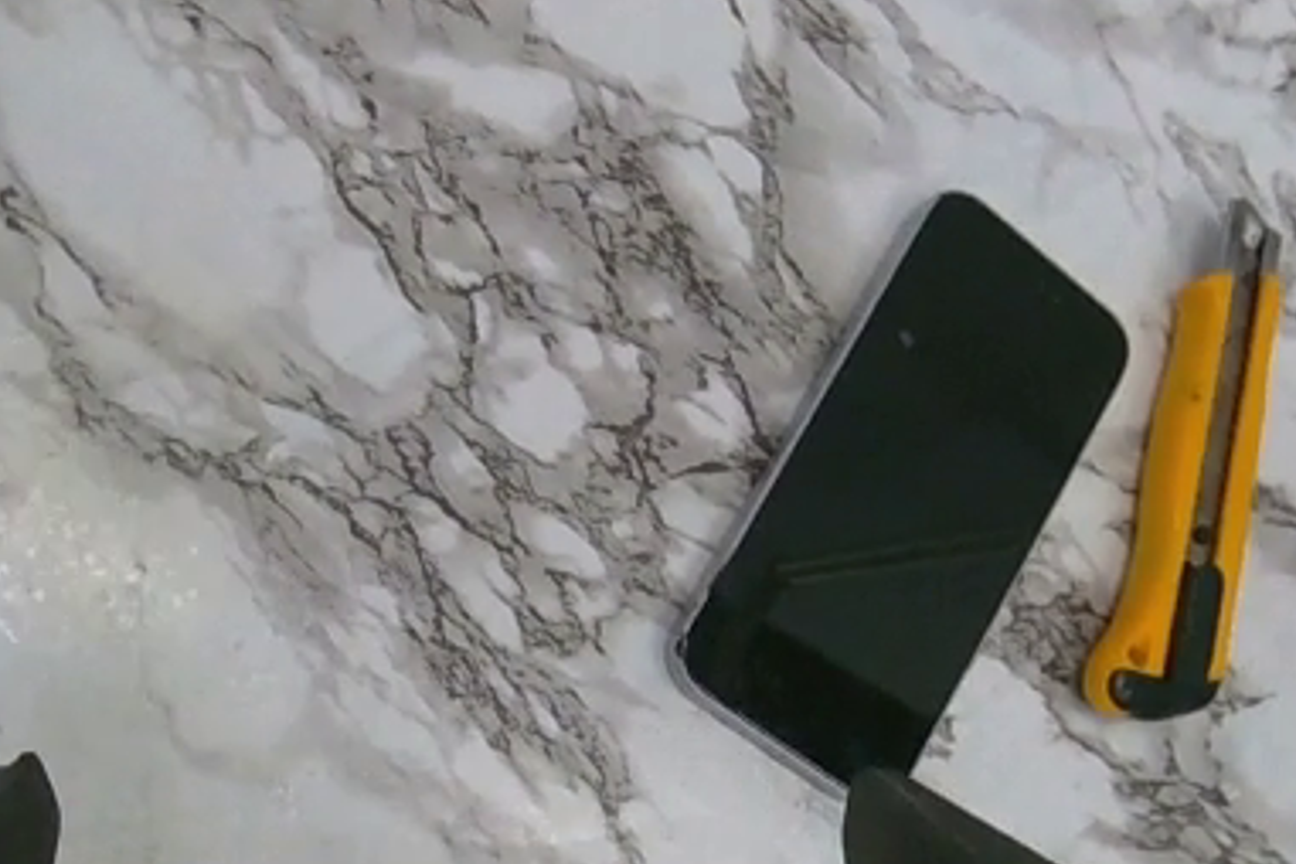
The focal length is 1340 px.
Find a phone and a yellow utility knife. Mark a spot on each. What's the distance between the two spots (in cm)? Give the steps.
Phone: at (892, 522), depth: about 32.5 cm
Yellow utility knife: at (1158, 665), depth: about 33.9 cm
Difference in the image plane: about 8.0 cm
Depth difference = 33.9 - 32.5 = 1.4 cm
Total distance = sqrt(difference in the image plane^2 + depth difference^2) = sqrt(8.0^2 + 1.4^2) = 8.1 cm
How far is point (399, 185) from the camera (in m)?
0.297
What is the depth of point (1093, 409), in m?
0.343
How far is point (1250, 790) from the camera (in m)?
0.369
